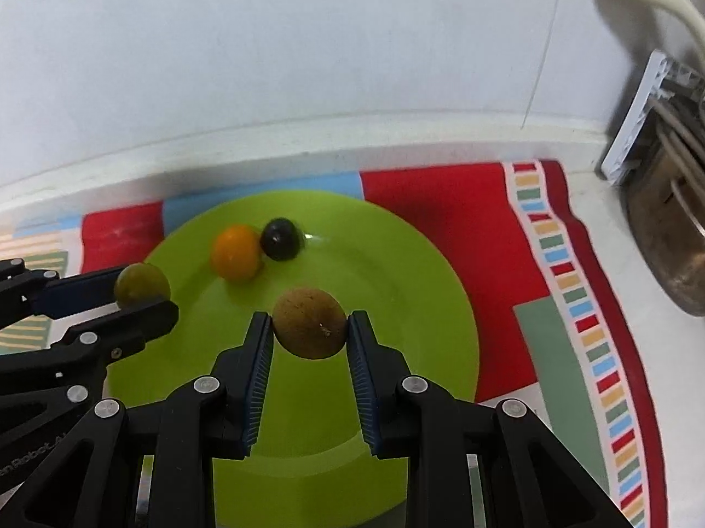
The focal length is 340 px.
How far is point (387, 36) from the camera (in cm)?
19.1
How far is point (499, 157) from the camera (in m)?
0.25
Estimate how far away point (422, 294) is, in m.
0.19
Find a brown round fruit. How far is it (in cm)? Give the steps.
Position in the image: (308, 317)
Edge pixels: (273, 323), (346, 323)
Size in pixels = 346 - 273 = 73 px
True size ≈ 2.5 cm
Depth = focal length · true size / size in pixels = 340 · 2.5 / 73 = 11.6 cm
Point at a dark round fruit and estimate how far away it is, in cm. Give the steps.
Position in the image: (281, 238)
Edge pixels: (266, 225), (296, 256)
Size in pixels = √((296 - 266)² + (256 - 225)²) = 43 px
True size ≈ 2.8 cm
Depth = focal length · true size / size in pixels = 340 · 2.8 / 43 = 22.1 cm
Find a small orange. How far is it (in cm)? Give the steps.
Position in the image: (236, 255)
Edge pixels: (236, 225), (236, 282)
Size in pixels = 282 - 225 = 57 px
True size ≈ 3.6 cm
Depth = focal length · true size / size in pixels = 340 · 3.6 / 57 = 21.5 cm
